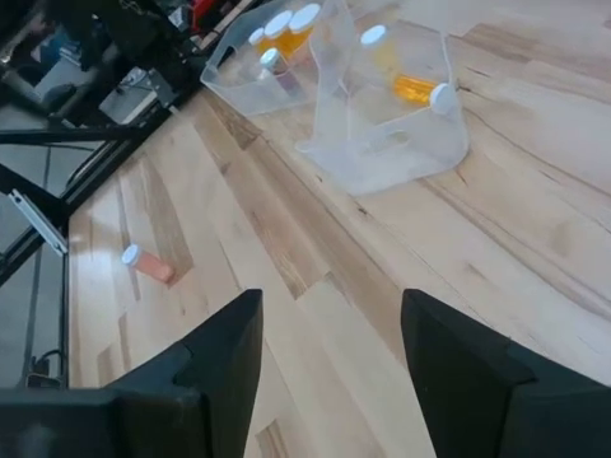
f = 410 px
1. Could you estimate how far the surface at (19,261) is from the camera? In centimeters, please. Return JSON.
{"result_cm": 84.1}
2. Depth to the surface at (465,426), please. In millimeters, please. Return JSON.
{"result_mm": 71}
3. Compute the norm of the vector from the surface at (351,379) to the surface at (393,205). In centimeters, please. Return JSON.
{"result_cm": 15.9}
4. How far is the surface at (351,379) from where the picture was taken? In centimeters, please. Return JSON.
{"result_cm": 31.3}
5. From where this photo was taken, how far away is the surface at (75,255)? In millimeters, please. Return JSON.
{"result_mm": 706}
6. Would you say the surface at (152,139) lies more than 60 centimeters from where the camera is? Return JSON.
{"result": true}
